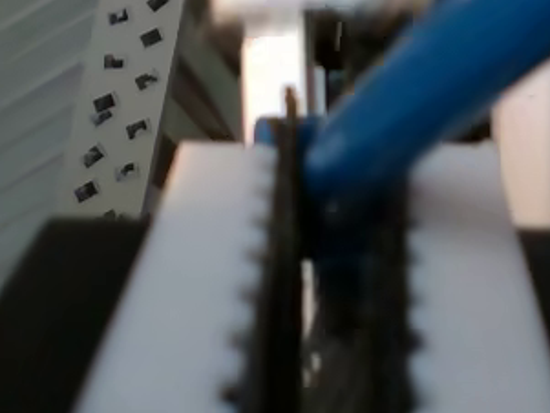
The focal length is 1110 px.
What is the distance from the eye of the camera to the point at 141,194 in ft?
10.38

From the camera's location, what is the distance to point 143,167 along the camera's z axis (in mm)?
3176

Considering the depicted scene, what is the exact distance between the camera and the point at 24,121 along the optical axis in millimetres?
3166

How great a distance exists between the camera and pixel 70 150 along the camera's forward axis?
3.17 metres

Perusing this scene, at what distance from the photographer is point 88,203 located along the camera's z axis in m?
3.15

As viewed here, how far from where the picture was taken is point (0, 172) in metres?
3.14

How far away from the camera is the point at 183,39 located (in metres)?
3.28

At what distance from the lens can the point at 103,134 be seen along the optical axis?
3181 millimetres

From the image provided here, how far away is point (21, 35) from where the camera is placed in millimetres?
3193
